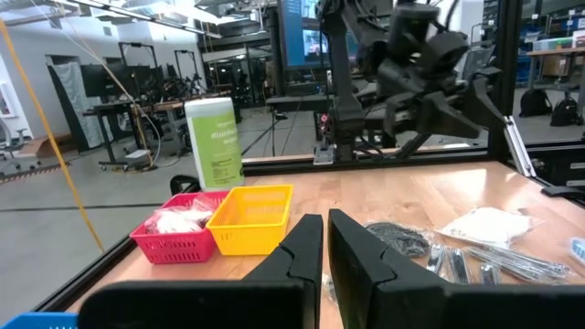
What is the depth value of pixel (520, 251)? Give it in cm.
37.7 centimetres
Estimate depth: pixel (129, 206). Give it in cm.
302.8 centimetres
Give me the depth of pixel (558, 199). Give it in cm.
49.6 centimetres
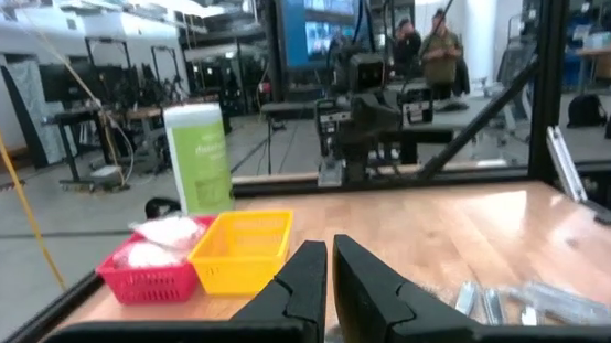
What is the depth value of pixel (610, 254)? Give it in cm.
44.4 centimetres
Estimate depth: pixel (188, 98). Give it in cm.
503.3 centimetres
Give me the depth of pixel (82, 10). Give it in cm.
491.6 centimetres
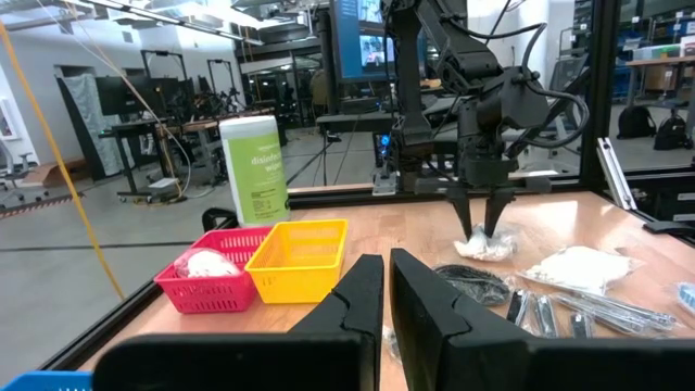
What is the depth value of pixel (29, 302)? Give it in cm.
233.4 centimetres
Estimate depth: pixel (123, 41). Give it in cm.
491.2 centimetres
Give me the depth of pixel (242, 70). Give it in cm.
507.4 centimetres
